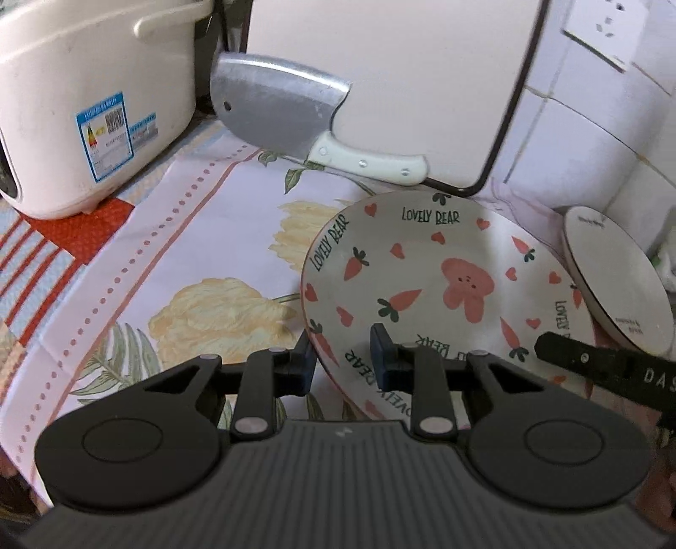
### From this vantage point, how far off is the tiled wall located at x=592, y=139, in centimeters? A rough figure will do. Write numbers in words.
Twenty-five centimetres

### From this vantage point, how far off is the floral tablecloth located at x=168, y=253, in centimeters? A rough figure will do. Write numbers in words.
Twenty centimetres

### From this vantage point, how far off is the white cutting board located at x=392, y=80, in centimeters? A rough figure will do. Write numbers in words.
Twenty-five centimetres

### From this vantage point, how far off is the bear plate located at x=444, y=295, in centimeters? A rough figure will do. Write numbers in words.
Nineteen centimetres

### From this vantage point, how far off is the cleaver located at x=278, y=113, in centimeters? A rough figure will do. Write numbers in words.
Twenty-eight centimetres

